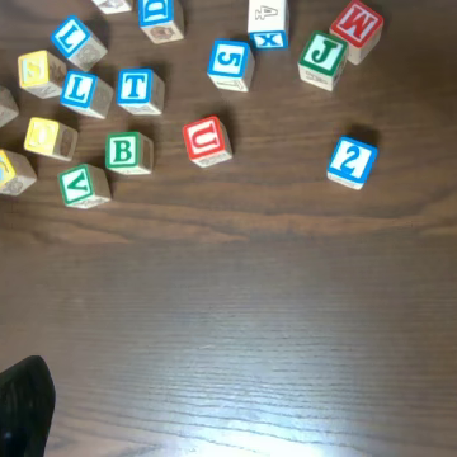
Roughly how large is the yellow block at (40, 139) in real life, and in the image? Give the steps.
Physical span: about 3.0 cm
Edge pixels: (38, 153), (45, 120)
Span in the image = sqrt((45 - 38)^2 + (153 - 120)^2) = 34 px
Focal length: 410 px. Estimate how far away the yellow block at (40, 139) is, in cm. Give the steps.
Distance from the camera = focal length * physical span / span in the image = 410 * 3.0 / 34 = 36.2 cm
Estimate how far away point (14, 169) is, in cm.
36.9
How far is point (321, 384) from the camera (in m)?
0.333
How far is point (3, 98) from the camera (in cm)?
38.6
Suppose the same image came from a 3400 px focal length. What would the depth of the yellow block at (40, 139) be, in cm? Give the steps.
Distance from the camera = focal length * physical span / span in the image = 3400 * 3.0 / 34 = 300.0 cm
